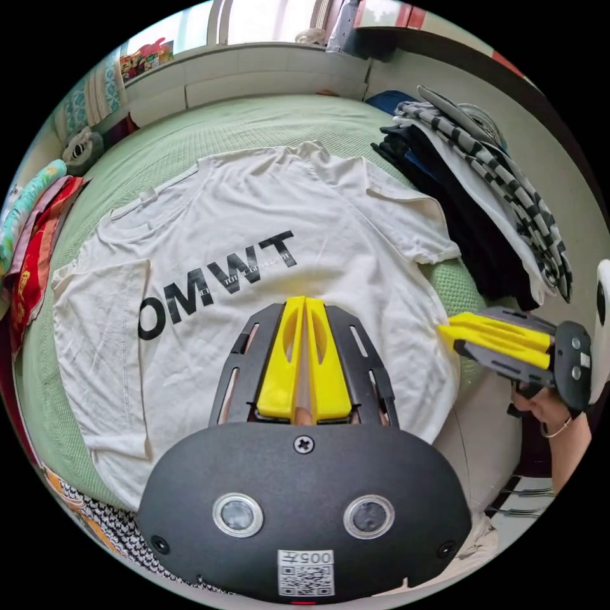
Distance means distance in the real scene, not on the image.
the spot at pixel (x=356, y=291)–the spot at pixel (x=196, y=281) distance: 17.4 cm
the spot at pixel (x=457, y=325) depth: 17.2 cm
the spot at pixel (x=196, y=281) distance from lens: 17.1 cm
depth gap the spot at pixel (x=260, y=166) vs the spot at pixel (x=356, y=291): 4.7 cm
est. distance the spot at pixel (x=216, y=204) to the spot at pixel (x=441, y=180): 35.4 cm
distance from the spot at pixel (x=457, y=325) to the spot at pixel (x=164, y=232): 39.1 cm
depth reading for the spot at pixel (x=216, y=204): 20.4 cm
